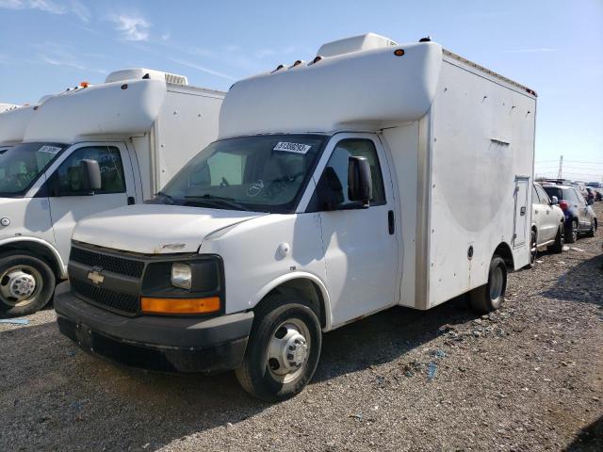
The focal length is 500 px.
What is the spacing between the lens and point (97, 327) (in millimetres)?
3658

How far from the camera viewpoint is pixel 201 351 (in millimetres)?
3350

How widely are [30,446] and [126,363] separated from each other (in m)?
0.82

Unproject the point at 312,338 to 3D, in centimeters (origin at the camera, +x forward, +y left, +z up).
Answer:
(416, -9, -95)

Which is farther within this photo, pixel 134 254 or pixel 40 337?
pixel 40 337

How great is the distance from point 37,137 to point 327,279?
5.51 metres

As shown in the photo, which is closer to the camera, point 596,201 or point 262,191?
point 262,191

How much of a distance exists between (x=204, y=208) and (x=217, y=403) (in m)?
1.59

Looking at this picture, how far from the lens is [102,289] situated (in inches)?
152

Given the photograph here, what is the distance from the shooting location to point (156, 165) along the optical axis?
7148mm

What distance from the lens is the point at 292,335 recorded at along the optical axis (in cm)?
396

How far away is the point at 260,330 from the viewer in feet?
12.2

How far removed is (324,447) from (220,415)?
2.90ft

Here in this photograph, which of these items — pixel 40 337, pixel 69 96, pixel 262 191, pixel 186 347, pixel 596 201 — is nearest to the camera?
pixel 186 347

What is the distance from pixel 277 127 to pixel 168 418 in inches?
113

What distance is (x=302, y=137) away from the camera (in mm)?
4570

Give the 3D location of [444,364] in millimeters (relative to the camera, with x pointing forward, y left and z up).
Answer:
(4879, -1406, -1368)

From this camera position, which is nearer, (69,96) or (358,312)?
(358,312)

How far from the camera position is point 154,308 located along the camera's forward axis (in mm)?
3496

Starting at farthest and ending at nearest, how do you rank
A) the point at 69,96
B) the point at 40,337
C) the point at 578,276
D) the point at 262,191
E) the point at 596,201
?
1. the point at 596,201
2. the point at 578,276
3. the point at 69,96
4. the point at 40,337
5. the point at 262,191

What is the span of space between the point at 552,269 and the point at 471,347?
17.7 ft

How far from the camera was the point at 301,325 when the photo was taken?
4.09 m

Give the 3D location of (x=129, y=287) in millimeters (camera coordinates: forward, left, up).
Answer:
(3584, 1244, -446)
